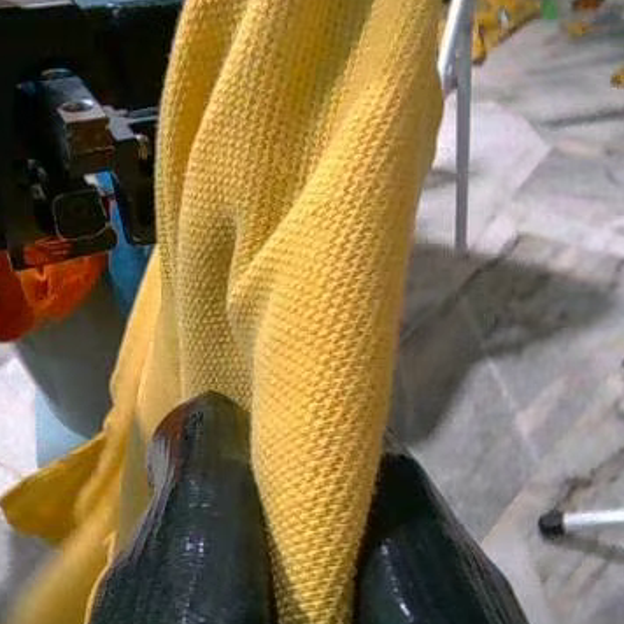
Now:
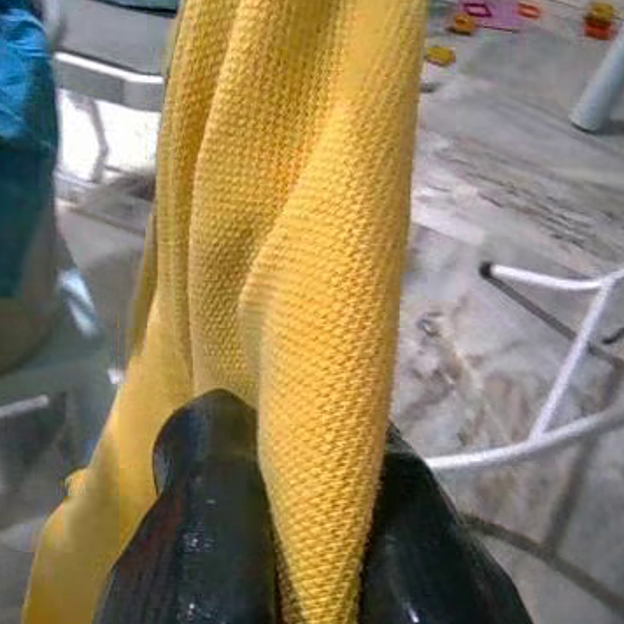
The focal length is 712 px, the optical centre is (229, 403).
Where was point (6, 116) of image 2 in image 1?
hidden
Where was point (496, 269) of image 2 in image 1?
out of view
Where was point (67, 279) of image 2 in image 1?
hidden
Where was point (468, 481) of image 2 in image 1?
out of view
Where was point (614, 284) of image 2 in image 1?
out of view
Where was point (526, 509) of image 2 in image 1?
out of view
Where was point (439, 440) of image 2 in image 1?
out of view
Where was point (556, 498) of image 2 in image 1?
out of view
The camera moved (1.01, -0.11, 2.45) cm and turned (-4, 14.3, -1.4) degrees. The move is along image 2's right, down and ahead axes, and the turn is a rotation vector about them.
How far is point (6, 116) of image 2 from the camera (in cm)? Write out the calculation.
Same point in image 1: hidden, so can't triangulate
Depth ~ 45.3 cm
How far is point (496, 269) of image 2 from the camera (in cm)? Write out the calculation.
Same point in image 1: out of view, so can't triangulate
Depth ~ 123.3 cm
